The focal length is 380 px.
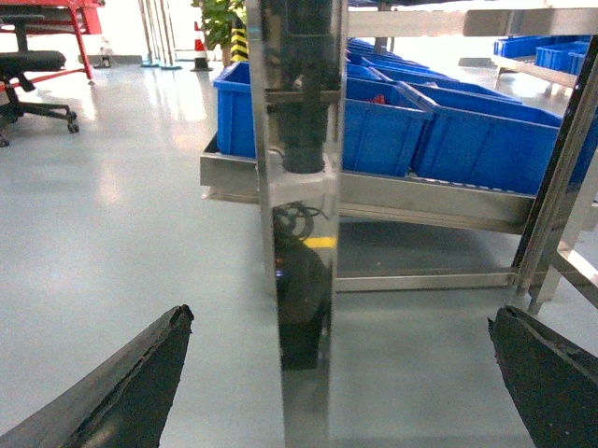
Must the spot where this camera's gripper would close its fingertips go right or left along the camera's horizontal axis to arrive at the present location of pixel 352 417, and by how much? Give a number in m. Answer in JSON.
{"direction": "right", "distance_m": 0.081}

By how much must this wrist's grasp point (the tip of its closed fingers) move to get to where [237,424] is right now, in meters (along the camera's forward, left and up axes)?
(0.571, 0.128, -0.324)

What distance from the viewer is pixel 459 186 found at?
2.910ft

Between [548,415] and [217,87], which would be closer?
[548,415]

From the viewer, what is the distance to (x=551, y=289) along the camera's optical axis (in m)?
0.881

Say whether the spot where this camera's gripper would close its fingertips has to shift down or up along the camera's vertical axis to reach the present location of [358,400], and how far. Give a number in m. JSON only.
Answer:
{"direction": "down", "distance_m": 0.304}

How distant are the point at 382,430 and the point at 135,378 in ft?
2.295

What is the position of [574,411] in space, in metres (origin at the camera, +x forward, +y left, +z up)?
(0.073, -0.053, -0.035)

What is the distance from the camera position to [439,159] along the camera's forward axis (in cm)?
89.0

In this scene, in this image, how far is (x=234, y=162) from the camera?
0.811 m

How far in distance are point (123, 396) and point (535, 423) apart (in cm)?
9.0

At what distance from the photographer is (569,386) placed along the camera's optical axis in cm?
7.3

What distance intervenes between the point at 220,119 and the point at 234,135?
0.169ft

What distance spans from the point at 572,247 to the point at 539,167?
0.220m

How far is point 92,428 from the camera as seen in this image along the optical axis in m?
0.066

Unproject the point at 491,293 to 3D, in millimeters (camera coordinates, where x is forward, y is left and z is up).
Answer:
(1009, -509, -166)

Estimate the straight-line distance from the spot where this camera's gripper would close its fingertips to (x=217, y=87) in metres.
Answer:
0.781

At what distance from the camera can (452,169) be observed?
0.909 m

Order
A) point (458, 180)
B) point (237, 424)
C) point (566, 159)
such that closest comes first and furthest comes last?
point (237, 424) < point (566, 159) < point (458, 180)

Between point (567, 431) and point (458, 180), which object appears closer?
point (567, 431)

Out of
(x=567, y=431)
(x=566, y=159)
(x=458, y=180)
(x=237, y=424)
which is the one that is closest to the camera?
(x=567, y=431)

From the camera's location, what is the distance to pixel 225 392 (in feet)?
2.390

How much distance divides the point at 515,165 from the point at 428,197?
0.246 m

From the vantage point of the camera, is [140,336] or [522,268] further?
[522,268]

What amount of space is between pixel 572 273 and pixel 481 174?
0.984ft

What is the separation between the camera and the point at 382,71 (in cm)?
147.7

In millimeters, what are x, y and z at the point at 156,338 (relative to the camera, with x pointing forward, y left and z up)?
(85, 34, -24)
